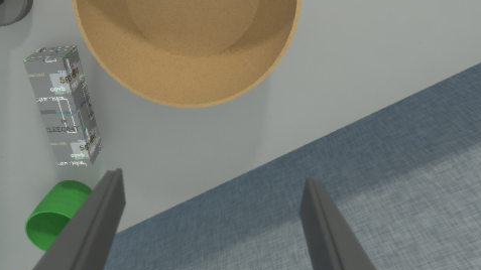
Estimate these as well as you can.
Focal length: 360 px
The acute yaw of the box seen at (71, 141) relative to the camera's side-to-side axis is 88 degrees.
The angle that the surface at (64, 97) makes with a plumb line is 90 degrees.
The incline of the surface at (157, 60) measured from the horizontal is 64 degrees.
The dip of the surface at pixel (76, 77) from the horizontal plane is 90 degrees.
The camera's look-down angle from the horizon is 59 degrees.
